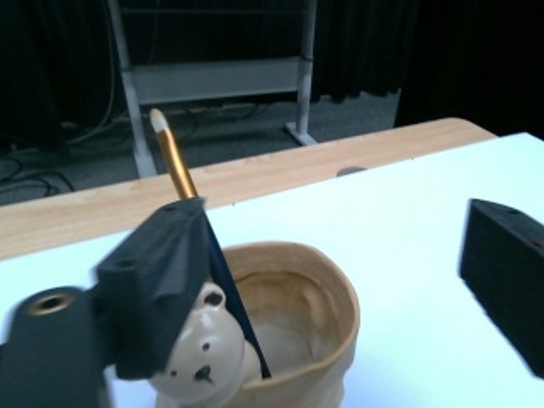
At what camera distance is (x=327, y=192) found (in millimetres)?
335

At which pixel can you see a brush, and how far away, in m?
(174, 160), 0.156 m

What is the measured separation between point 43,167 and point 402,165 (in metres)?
1.66

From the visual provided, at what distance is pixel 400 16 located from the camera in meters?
2.11

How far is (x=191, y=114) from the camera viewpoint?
207.0cm

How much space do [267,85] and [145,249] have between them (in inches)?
68.89

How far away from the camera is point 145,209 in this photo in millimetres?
340

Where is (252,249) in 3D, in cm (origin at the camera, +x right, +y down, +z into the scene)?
(-0.9, 2.0, 16.7)

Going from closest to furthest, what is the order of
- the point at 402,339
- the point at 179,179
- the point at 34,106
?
the point at 179,179 < the point at 402,339 < the point at 34,106

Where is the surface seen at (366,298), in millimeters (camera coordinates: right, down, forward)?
(62, 62, 240)

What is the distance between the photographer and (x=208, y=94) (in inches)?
65.01

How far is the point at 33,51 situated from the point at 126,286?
1.48m

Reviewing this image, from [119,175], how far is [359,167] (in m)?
1.39

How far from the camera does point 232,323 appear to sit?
0.11 meters

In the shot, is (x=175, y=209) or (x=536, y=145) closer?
(x=175, y=209)

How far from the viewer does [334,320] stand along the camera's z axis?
0.16 metres

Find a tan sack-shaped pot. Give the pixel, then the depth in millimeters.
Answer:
(313,313), 173 millimeters

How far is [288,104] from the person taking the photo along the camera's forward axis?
2.25m
